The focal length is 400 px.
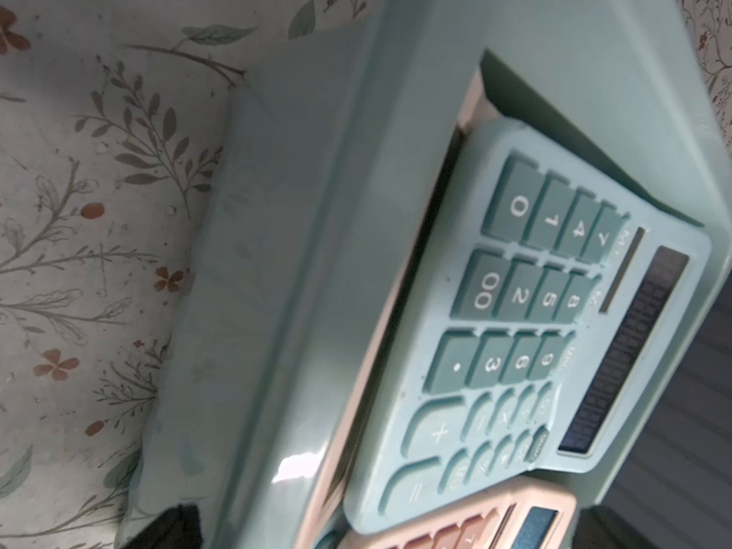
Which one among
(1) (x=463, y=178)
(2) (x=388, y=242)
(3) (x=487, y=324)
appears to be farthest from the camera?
(3) (x=487, y=324)

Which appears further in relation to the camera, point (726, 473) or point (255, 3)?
point (726, 473)

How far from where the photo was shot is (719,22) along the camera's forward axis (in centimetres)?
38.2

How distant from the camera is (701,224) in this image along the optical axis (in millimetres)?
160

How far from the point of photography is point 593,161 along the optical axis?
133 mm

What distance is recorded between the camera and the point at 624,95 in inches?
3.65

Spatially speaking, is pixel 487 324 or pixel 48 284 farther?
pixel 48 284

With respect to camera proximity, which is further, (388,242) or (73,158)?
(73,158)

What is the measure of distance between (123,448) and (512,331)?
0.193m

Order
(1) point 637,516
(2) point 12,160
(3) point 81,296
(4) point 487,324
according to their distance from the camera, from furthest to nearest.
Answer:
(1) point 637,516 > (3) point 81,296 > (2) point 12,160 > (4) point 487,324

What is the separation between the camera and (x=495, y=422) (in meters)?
0.133

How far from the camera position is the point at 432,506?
0.437 feet

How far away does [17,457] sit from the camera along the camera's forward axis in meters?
0.172

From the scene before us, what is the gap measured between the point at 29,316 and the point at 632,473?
2.749 feet

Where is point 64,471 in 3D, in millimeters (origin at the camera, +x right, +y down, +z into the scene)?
(-139, 86, 185)

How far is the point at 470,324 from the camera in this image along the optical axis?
108mm

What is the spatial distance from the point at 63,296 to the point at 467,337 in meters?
0.159

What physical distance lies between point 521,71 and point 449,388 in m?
0.078

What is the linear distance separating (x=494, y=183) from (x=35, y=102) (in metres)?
0.152

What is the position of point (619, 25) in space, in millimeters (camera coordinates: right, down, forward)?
(46, -42, 72)

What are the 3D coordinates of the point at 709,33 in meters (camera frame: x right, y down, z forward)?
(0.328, -0.214, 0.379)

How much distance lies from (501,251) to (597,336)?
0.085 m

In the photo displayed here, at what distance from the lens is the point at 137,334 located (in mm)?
183
